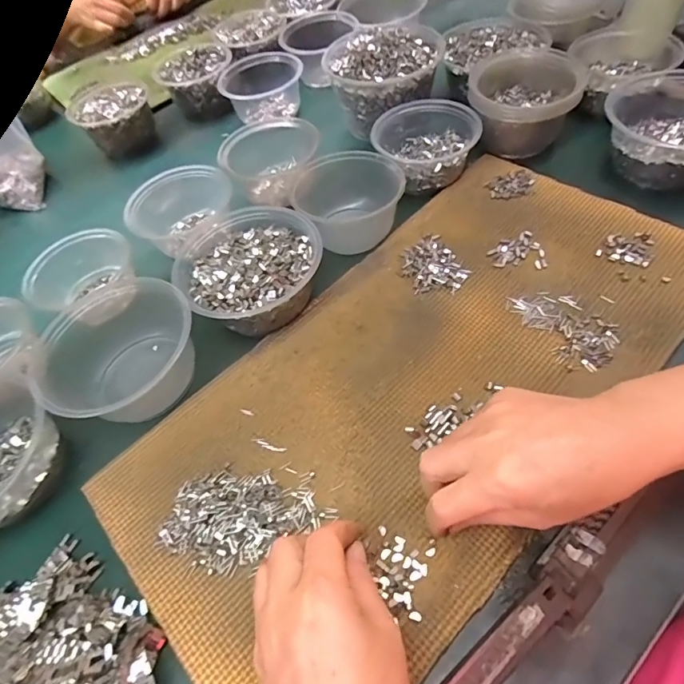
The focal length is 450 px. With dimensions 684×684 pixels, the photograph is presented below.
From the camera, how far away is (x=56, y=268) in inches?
20.47

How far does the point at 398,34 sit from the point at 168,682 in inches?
25.47

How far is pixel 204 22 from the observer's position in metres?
0.80

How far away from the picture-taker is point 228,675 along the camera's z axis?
27.4 centimetres

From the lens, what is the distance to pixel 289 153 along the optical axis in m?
0.65

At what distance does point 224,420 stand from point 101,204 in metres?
0.40

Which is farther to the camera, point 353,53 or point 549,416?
point 353,53

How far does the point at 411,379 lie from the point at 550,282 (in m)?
0.16

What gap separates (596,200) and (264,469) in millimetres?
409

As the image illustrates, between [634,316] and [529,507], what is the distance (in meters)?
0.22

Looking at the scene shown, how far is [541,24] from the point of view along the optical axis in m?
0.54

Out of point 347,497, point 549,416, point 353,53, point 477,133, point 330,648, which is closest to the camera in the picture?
point 330,648

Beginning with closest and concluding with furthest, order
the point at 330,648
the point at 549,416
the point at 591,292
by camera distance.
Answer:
the point at 330,648, the point at 549,416, the point at 591,292

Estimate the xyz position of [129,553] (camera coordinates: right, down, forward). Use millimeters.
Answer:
(-153, 152, 322)

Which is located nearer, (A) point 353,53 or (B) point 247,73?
(A) point 353,53

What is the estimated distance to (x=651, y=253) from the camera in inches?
15.68

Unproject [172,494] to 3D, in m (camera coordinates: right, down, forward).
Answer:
(-0.129, 0.116, 0.340)

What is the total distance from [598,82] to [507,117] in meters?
0.14

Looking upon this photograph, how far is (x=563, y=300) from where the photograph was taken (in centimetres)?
38.8

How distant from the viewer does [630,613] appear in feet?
0.88

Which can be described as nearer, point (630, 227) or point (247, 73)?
point (630, 227)

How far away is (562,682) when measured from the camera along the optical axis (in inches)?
10.01

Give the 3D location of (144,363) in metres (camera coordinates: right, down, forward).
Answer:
(-0.187, 0.020, 0.422)
